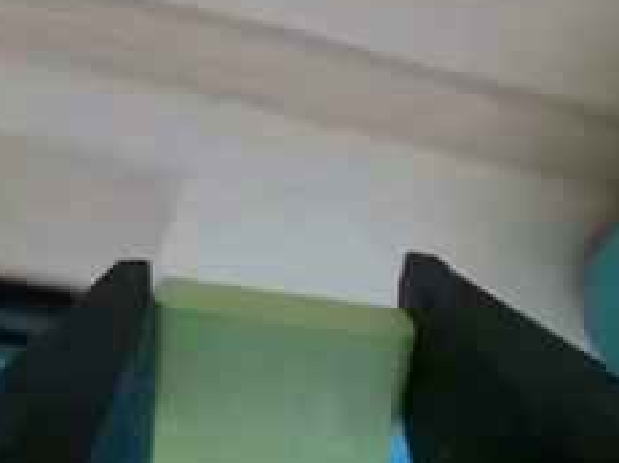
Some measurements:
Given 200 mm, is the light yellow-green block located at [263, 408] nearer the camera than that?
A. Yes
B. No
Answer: A. Yes
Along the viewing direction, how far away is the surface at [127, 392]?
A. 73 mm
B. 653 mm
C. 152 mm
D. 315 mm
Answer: A. 73 mm
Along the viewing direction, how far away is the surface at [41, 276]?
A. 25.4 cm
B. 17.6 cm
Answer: A. 25.4 cm
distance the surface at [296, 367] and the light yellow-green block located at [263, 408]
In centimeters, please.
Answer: 0.6 cm.
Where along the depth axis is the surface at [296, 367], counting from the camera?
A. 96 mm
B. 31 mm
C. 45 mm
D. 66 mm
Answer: A. 96 mm
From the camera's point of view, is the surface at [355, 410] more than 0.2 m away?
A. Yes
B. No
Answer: B. No
